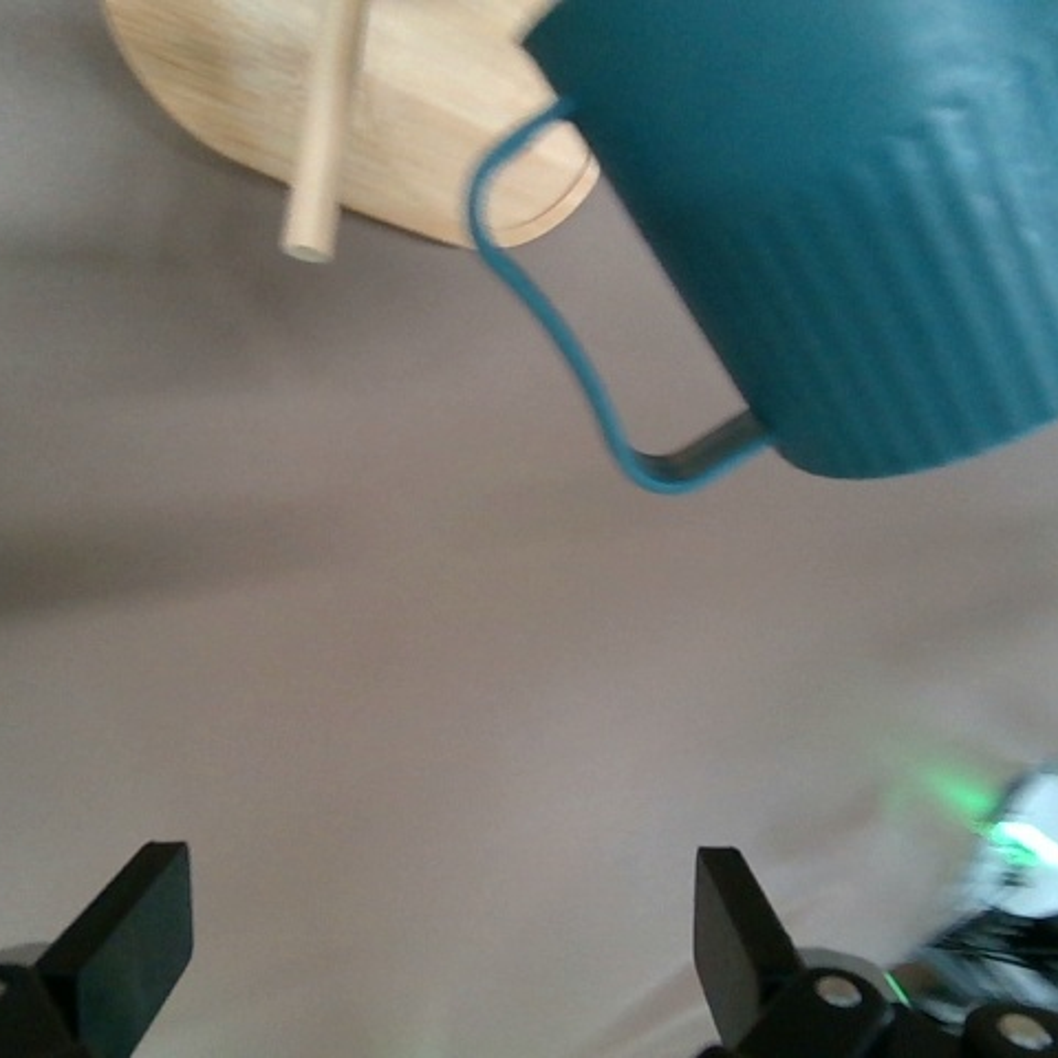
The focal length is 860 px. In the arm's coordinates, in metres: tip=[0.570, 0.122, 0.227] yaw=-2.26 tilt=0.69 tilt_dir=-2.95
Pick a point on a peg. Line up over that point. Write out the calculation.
Peg: at (325, 133)
Going straight down, the gripper lands at: (153, 461)
Offset right in the picture ≈ 0.025 m
Offset up in the picture ≈ 0.123 m
Picture right, in the arm's axes = (cos(yaw), sin(yaw)) = (cos(-2.26), sin(-2.26)) = (-0.636, -0.772)
Picture up, in the arm's axes = (-sin(yaw), cos(yaw)) = (0.772, -0.636)
Move = offset right × picture right + offset up × picture up = 0.025 × (-0.636, -0.772) + 0.123 × (0.772, -0.636) = (0.079, -0.098) m
Target = tip + move = (0.570, 0.122) + (0.079, -0.098) = (0.649, 0.024) m
Length of the move = √(0.079² + (-0.098)²) = 0.126 m
Lined up already (within 0.02 m)? 0.126 ≥ 0.02, so no
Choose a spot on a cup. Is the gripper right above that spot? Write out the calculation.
Cup: at (869, 221)
Going straight down, the gripper lands at: (153, 461)
Offset right in the picture ≈ 0.073 m
Offset up in the picture ≈ 0.112 m
Picture right, in the arm's axes = (cos(yaw), sin(yaw)) = (cos(-2.26), sin(-2.26)) = (-0.636, -0.772)
Picture up, in the arm's axes = (-sin(yaw), cos(yaw)) = (0.772, -0.636)
Move = offset right × picture right + offset up × picture up = 0.073 × (-0.636, -0.772) + 0.112 × (0.772, -0.636) = (0.040, -0.128) m
Target = tip + move = (0.570, 0.122) + (0.040, -0.128) = (0.610, -0.006) m
Length of the move = √(0.040² + (-0.128)²) = 0.134 m
Lined up (within 0.02 m)? 0.134 ≥ 0.02, so no
